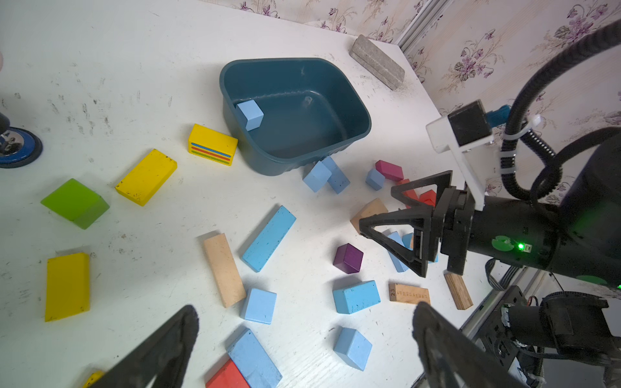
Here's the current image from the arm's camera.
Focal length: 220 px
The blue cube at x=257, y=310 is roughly 3 cm across.
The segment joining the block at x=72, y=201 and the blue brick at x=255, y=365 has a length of 23 cm.
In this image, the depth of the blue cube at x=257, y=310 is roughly 24 cm.
